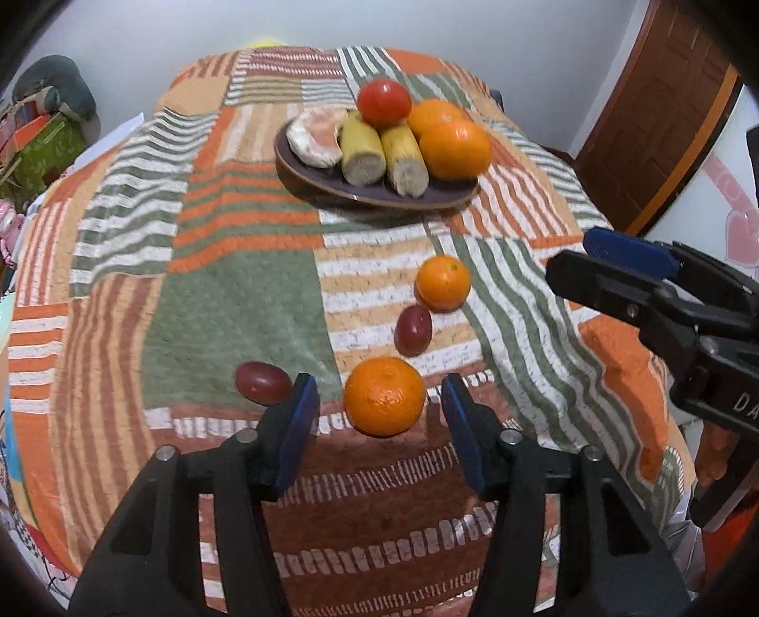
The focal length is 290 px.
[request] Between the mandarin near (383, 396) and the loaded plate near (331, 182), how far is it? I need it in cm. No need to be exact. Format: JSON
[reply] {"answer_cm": 17}
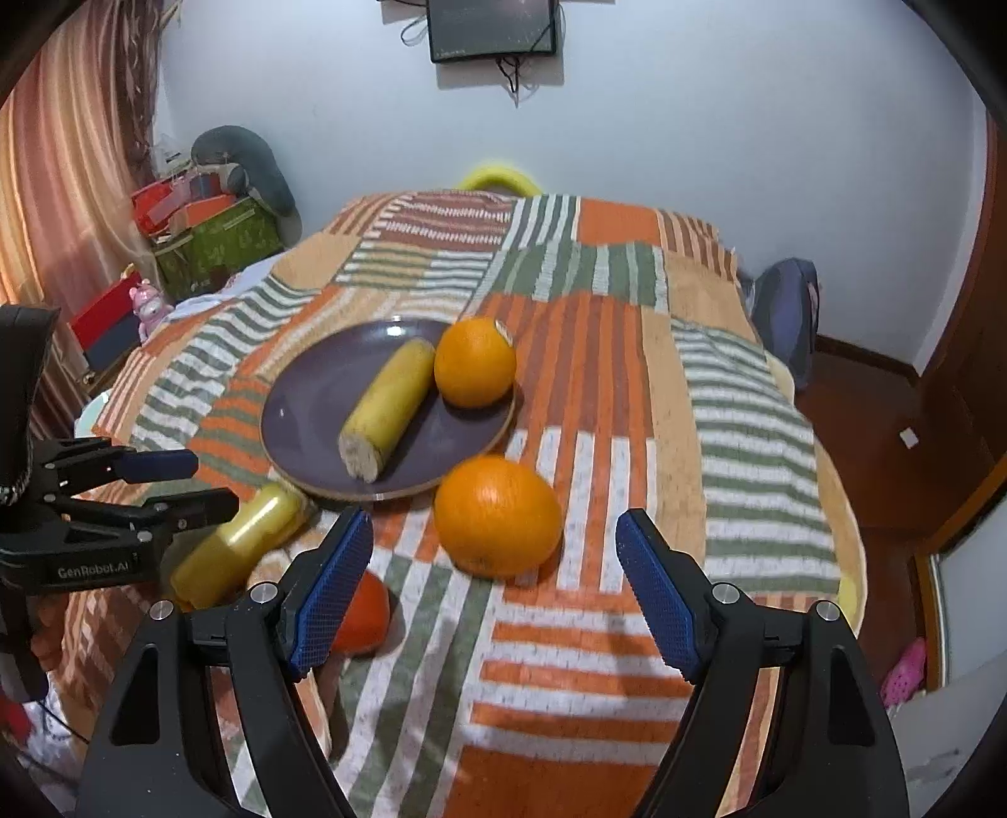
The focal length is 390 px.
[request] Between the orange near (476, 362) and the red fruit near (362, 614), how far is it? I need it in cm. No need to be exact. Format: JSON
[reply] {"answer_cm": 17}
